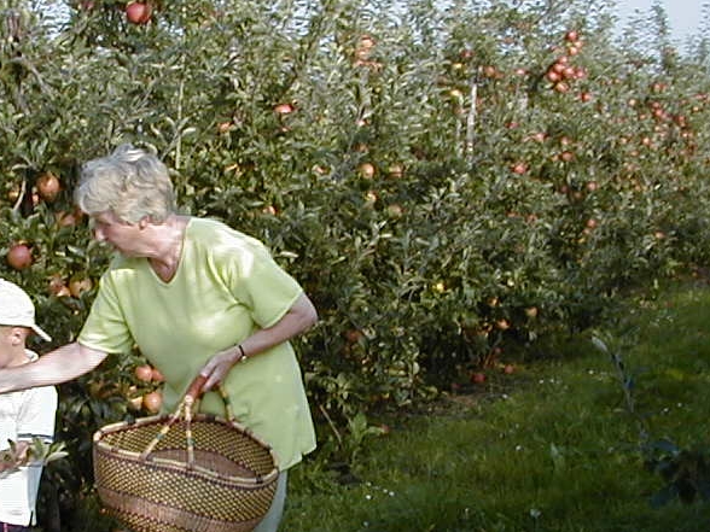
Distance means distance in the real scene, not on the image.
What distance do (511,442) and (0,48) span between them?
299cm

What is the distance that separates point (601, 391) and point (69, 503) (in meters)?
3.16

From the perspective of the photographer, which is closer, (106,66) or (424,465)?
(106,66)

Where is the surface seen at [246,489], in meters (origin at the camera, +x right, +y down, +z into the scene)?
(-0.27, 0.56, 2.93)

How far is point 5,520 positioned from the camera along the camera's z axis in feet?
10.6

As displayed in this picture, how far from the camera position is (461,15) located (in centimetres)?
762

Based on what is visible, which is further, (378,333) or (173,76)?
(378,333)

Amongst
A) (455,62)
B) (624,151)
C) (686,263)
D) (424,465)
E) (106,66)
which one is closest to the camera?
(106,66)

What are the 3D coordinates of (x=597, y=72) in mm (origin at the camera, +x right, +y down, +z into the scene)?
(1929, -1554, 9896)

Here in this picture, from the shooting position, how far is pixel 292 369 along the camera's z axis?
3.23 m

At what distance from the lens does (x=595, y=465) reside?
499 centimetres

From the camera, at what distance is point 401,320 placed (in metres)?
6.05

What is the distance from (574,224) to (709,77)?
6.74m

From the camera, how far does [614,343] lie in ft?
11.0

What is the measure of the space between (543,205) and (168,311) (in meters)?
4.83

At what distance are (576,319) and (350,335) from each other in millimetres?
3202

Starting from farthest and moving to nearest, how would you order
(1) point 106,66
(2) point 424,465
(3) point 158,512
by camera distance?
(2) point 424,465 → (1) point 106,66 → (3) point 158,512

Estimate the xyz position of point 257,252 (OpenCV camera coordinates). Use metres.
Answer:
(-0.25, -0.03, 3.06)

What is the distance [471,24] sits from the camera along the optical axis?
7590 millimetres

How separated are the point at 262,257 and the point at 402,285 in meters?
2.78

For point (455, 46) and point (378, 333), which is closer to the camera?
point (378, 333)

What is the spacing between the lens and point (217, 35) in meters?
4.77

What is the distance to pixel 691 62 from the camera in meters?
13.7
